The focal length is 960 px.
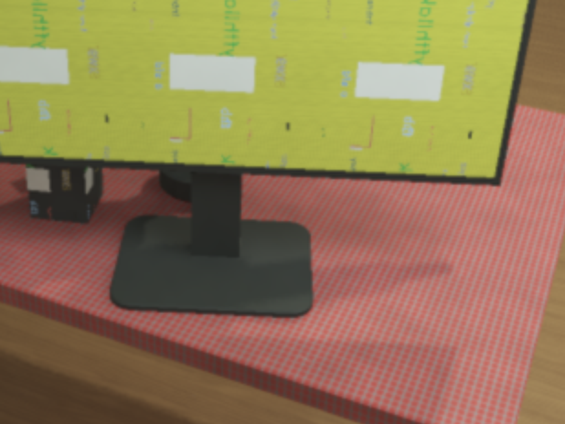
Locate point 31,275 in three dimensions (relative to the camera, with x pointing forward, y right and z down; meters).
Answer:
(1.060, -0.278, 0.070)

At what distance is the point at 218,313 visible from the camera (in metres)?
1.02

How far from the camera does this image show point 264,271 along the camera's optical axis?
1073 millimetres

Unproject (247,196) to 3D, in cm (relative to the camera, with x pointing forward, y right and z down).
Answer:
(121.5, -4.4, -2.0)

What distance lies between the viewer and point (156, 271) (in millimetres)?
1062

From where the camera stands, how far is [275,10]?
2.994ft

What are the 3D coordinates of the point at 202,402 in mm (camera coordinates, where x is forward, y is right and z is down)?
(1748, -146, 342)

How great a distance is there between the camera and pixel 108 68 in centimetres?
94.7

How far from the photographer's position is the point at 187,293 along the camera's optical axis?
3.390ft

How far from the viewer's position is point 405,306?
1053 mm

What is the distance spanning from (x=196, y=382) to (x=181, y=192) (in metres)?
0.69

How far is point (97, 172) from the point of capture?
1.16 meters

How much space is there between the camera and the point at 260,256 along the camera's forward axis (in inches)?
43.10
